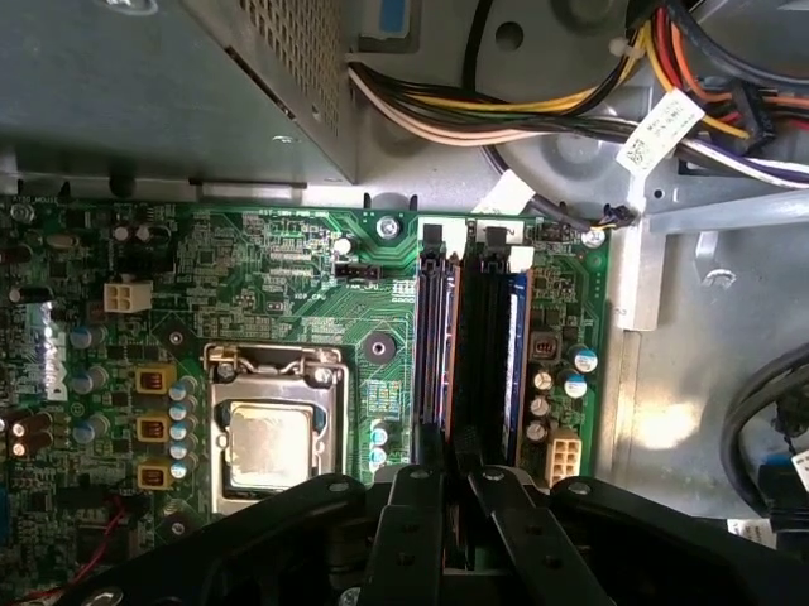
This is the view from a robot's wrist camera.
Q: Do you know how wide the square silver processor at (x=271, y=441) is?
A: 3.0 cm.
